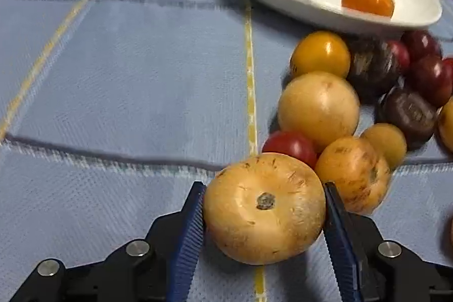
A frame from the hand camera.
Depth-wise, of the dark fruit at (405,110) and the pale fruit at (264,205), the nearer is the pale fruit.
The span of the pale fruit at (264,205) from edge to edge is 44 mm.
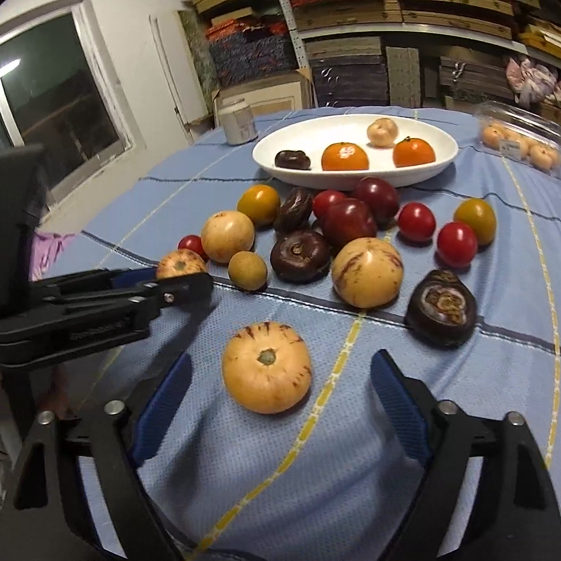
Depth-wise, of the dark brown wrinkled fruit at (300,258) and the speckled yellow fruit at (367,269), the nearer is the speckled yellow fruit.
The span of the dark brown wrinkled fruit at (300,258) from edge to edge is 42 mm.
